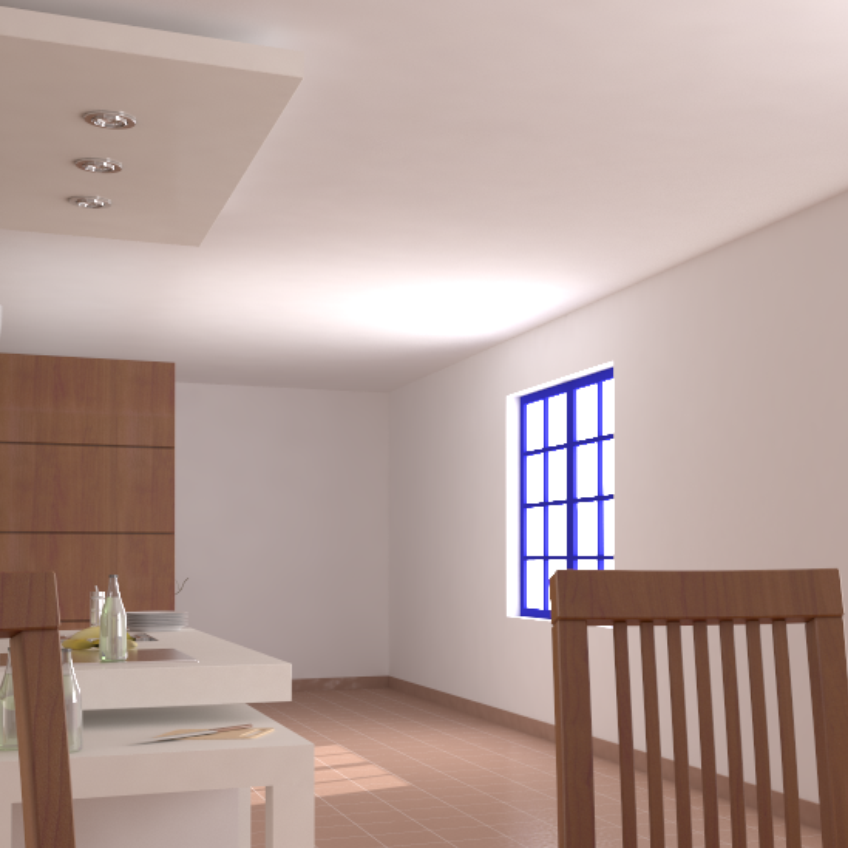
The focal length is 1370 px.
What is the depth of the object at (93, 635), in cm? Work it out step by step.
Edges: (64, 646), (135, 646)
Real size ≈ 21.8 cm
Apparent size = 135 - 64 = 71 px
Depth = focal length × real size / apparent size = 1370 × 21.8 / 71 = 420.6 cm
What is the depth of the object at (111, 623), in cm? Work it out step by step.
Edges: (113, 573), (113, 662)
Real size ≈ 23.6 cm
Apparent size = 662 - 573 = 89 px
Depth = focal length × real size / apparent size = 1370 × 23.6 / 89 = 363.3 cm
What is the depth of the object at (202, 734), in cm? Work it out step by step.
Edges: (142, 742), (266, 733)
Real size ≈ 30.0 cm
Apparent size = √((266 - 142)² + (742 - 733)²) = 124 px
Depth = focal length × real size / apparent size = 1370 × 30.0 / 124 = 331.5 cm
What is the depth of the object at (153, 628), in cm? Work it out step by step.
Edges: (128, 628), (184, 628)
Real size ≈ 22.3 cm
Apparent size = 184 - 128 = 56 px
Depth = focal length × real size / apparent size = 1370 × 22.3 / 56 = 545.6 cm
